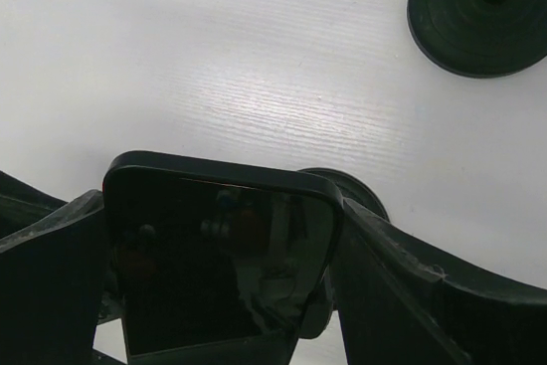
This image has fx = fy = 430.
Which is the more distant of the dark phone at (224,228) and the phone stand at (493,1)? the phone stand
